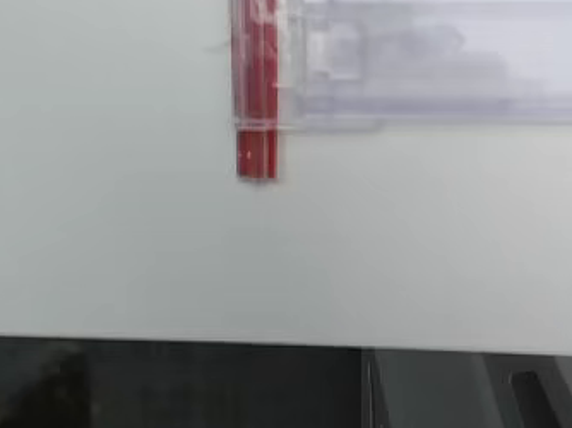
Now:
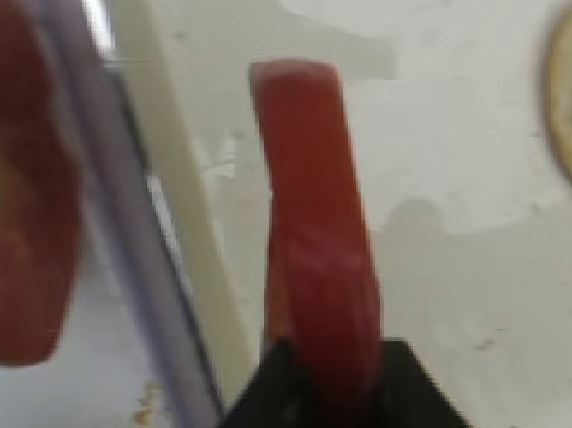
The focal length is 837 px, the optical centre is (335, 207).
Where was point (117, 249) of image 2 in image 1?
out of view
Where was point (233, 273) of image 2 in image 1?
out of view
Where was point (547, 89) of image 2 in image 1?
out of view
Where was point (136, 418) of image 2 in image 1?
out of view
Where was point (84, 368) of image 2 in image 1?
out of view
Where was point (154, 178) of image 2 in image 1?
out of view
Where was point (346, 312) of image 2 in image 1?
moved
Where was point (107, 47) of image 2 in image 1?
out of view
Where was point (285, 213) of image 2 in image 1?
moved
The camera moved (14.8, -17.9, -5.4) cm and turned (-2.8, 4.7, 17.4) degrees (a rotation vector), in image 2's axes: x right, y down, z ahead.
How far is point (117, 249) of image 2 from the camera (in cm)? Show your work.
Same point in image 1: out of view, so can't triangulate
Estimated depth ~ 23.3 cm
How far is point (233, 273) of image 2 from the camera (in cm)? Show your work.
Same point in image 1: out of view, so can't triangulate
Estimated depth ~ 23.9 cm
